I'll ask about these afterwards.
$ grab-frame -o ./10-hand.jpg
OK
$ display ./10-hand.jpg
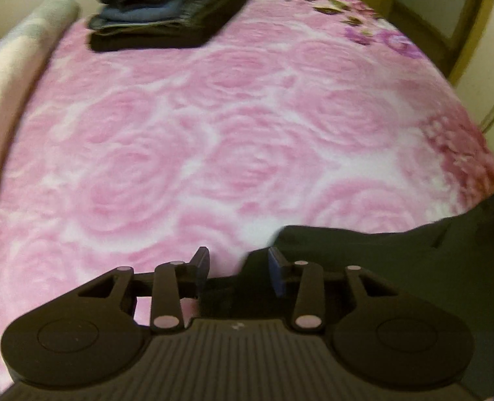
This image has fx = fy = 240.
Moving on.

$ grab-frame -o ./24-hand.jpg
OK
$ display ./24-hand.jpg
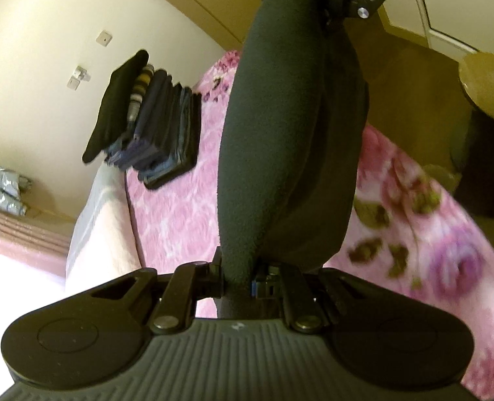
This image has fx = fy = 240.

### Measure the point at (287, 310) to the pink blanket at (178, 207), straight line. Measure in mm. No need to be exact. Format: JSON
{"value_mm": 719}

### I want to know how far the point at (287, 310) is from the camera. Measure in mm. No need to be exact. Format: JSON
{"value_mm": 68}

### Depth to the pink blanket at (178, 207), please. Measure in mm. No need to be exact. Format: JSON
{"value_mm": 749}

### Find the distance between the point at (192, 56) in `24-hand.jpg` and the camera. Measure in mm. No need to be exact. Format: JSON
{"value_mm": 1673}

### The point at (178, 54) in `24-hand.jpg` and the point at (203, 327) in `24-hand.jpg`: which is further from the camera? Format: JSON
{"value": "point at (178, 54) in `24-hand.jpg`"}

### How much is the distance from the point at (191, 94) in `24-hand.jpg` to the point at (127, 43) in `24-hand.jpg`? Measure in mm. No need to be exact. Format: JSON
{"value_mm": 1171}

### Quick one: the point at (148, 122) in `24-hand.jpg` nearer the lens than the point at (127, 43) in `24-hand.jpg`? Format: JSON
{"value": true}

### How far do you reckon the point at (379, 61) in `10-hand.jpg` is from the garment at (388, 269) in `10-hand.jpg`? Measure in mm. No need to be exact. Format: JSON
{"value_mm": 326}

